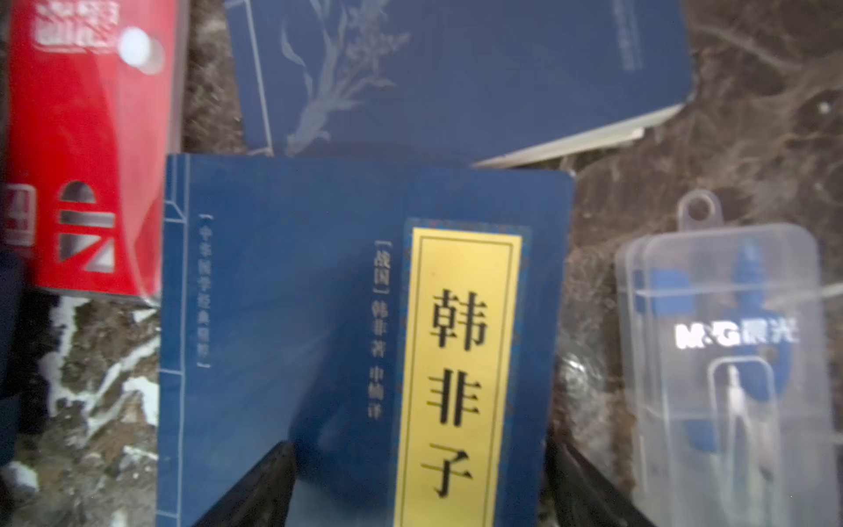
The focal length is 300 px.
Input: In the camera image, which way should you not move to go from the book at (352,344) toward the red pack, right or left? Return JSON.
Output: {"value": "right"}
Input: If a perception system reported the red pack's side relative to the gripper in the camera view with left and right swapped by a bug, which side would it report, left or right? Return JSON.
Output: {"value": "right"}
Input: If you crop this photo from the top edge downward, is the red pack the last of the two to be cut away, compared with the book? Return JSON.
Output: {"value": "no"}
